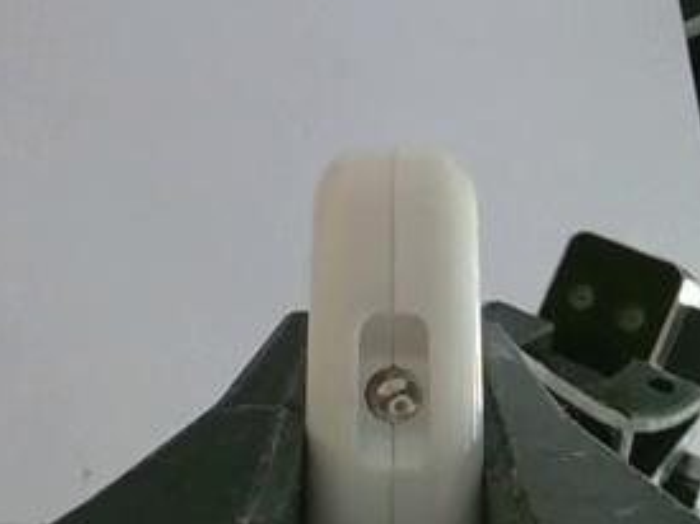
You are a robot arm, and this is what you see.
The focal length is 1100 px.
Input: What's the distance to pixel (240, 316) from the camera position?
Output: Around 880 mm.
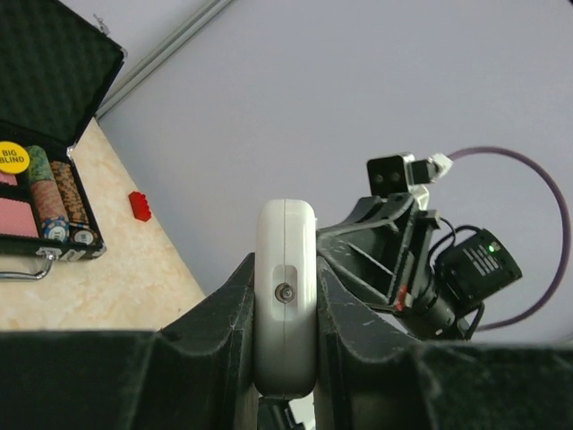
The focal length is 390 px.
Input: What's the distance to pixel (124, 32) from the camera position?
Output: Around 807 mm.
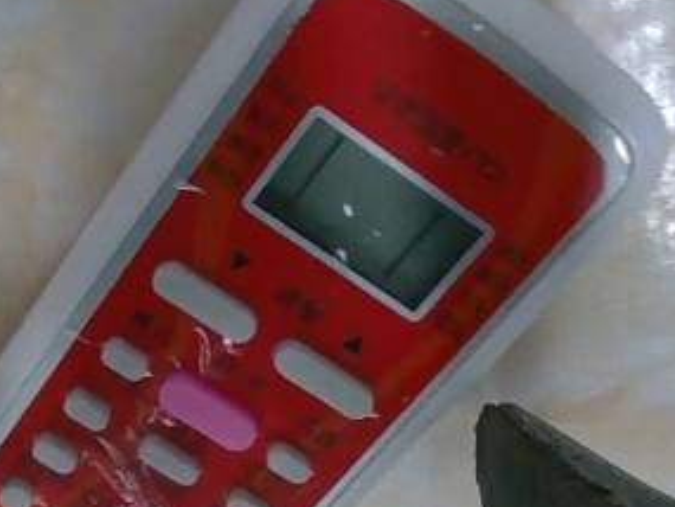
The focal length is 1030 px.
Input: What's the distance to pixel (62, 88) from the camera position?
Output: Around 138 mm.
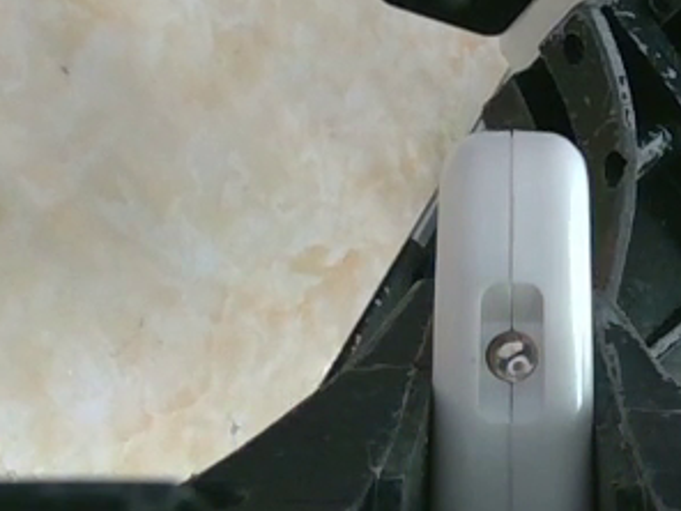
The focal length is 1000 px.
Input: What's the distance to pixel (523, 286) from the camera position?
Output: Around 105 mm.
